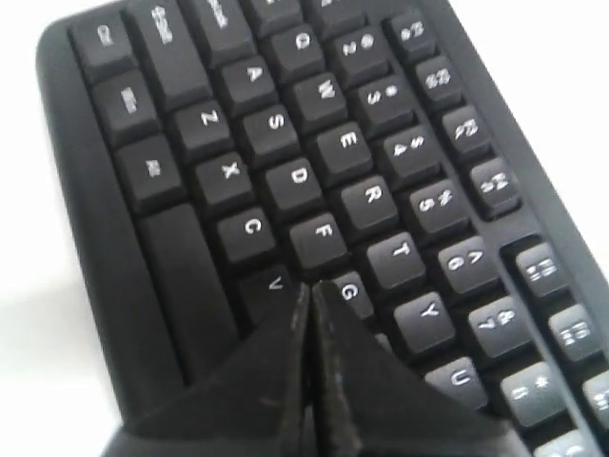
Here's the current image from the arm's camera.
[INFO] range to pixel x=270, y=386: 0.069 m
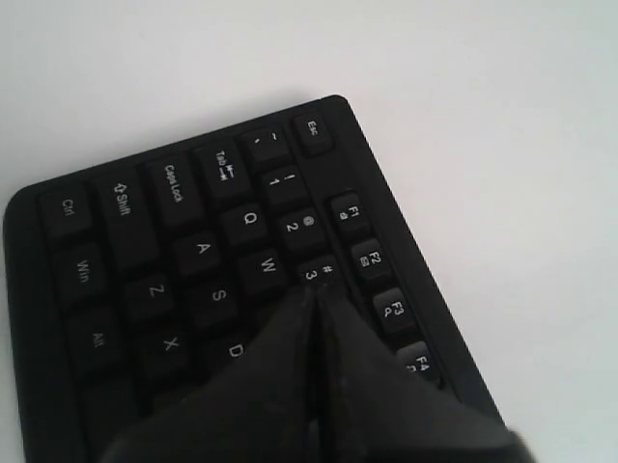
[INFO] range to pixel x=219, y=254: 0.170 m
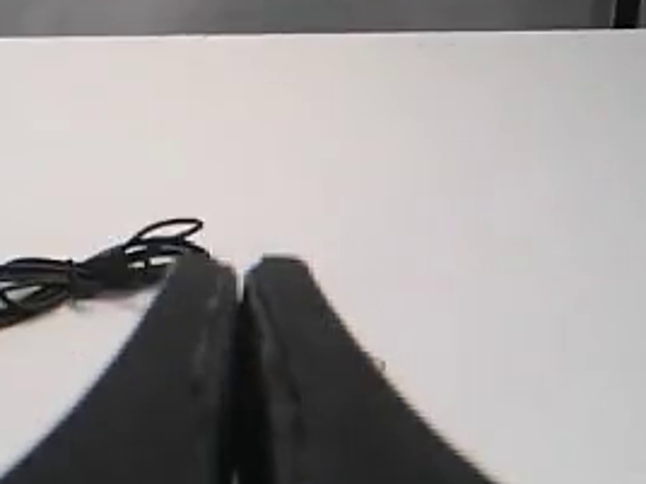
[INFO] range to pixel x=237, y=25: 1.163 m
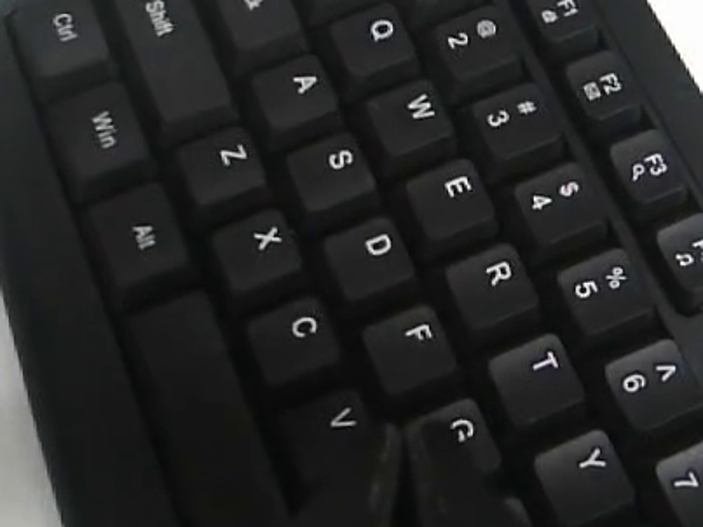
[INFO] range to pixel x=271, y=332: 0.160 m
